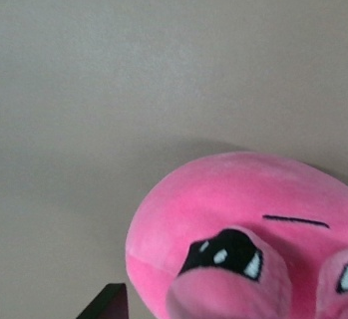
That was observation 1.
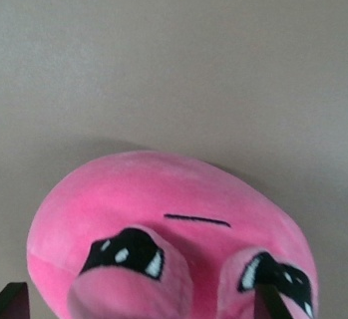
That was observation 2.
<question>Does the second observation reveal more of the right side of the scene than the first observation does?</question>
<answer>yes</answer>
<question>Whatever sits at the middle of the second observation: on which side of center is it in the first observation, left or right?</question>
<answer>right</answer>
